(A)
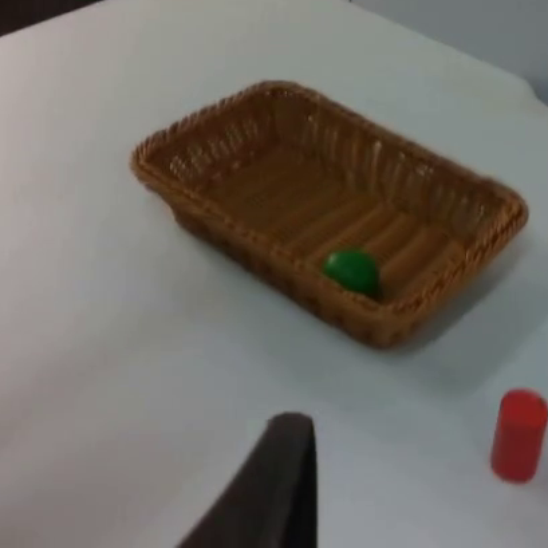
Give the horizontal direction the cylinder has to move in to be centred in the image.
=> Left.
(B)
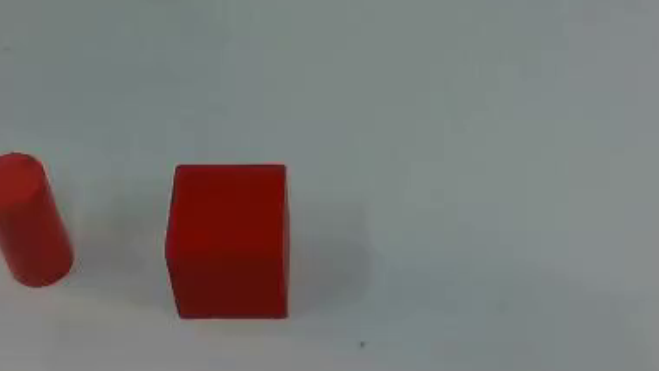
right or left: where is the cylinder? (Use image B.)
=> Left.
